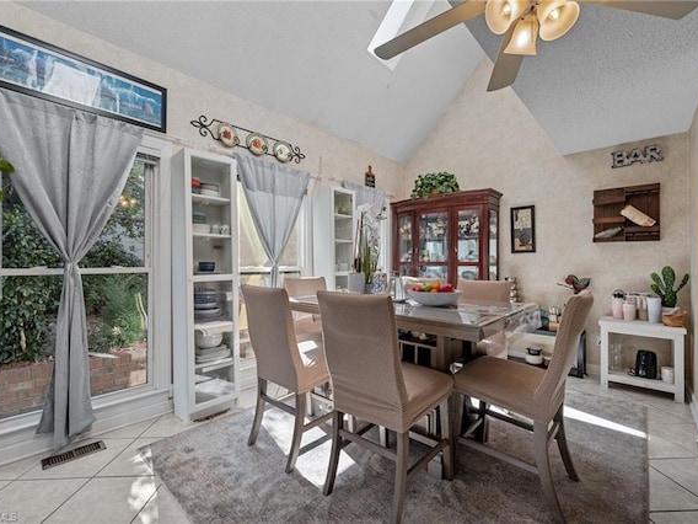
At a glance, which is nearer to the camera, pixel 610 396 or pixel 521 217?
pixel 610 396

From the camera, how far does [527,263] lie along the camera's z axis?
3.72m

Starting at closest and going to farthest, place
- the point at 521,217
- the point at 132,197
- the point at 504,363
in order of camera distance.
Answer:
the point at 504,363
the point at 132,197
the point at 521,217

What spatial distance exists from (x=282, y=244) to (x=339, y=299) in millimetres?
2016

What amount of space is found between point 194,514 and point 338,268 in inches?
104

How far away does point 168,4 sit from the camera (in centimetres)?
228

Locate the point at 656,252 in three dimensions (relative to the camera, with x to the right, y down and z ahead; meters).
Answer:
(2.91, -0.09, 3.00)

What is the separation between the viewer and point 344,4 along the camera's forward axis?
2754 mm

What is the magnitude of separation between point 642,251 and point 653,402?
4.56 ft

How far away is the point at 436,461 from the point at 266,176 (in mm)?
2660

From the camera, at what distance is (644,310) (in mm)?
2923

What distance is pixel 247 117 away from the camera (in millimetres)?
3064

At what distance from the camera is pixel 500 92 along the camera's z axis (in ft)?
12.9

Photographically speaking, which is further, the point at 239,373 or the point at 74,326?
the point at 239,373

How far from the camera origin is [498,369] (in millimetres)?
1728

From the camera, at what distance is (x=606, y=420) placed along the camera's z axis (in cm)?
229

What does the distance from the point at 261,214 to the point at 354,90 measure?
5.56 feet

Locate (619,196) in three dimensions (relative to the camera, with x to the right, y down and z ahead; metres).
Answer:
(2.65, -0.64, 3.11)

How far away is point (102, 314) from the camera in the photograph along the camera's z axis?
2376 millimetres

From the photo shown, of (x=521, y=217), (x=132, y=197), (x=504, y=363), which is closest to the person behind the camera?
(x=504, y=363)

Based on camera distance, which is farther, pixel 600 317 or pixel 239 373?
pixel 600 317

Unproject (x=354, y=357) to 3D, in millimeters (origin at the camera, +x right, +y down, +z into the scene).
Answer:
(27, 425, 1457)

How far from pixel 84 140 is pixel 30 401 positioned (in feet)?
5.47
